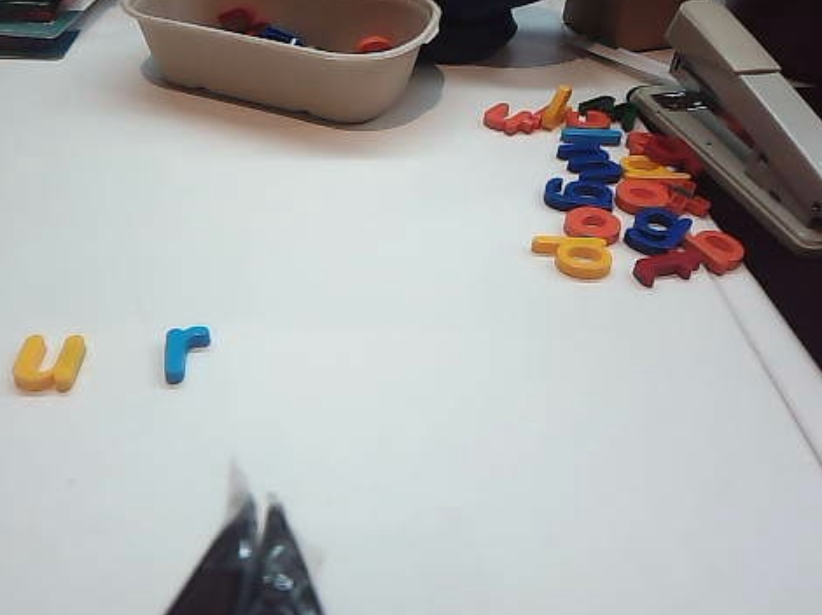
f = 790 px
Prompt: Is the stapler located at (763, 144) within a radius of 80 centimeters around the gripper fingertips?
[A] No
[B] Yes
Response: B

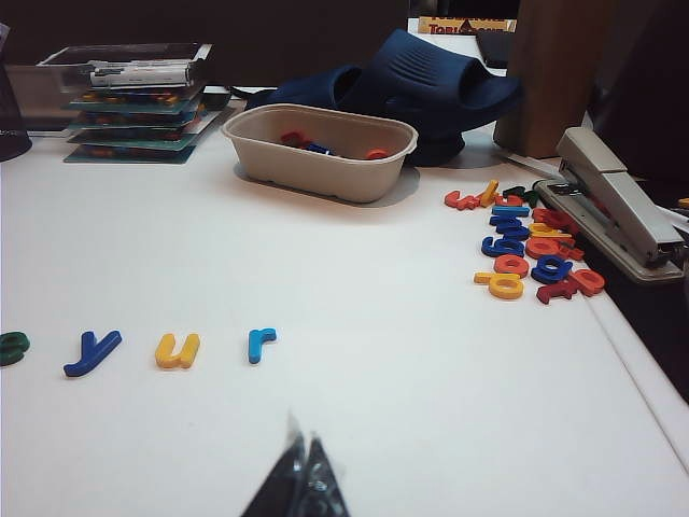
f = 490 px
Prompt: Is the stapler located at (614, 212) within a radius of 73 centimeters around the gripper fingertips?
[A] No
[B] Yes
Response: B

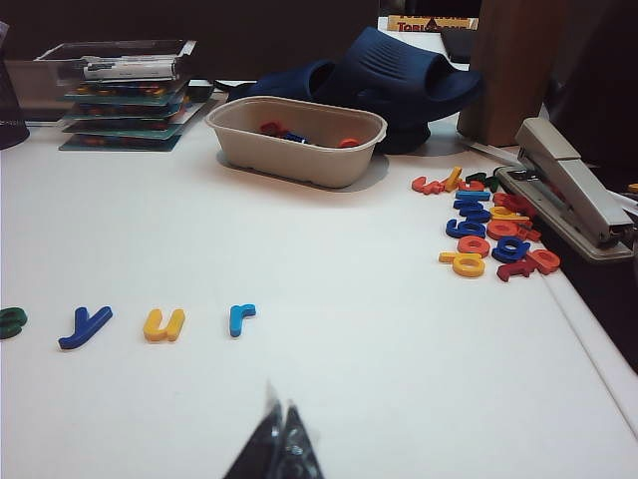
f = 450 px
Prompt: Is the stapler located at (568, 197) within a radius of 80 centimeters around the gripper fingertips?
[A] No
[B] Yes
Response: B

